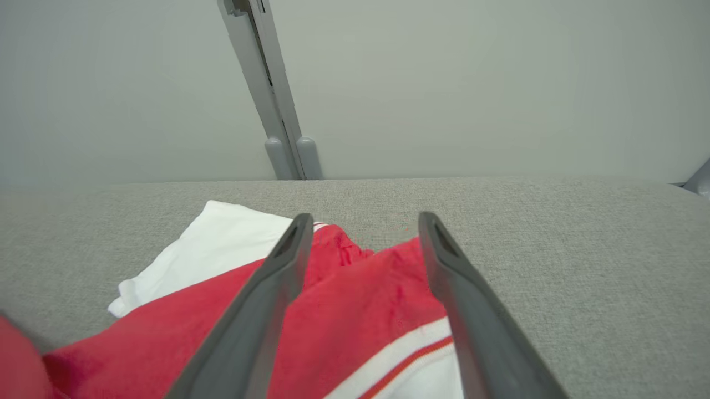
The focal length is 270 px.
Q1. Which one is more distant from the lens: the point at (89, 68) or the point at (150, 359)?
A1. the point at (89, 68)

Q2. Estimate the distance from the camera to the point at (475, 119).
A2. 52.7 cm

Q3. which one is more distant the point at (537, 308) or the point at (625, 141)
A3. the point at (625, 141)

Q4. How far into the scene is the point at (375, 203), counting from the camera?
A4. 27.4 cm

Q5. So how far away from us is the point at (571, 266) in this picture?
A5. 20.5 cm

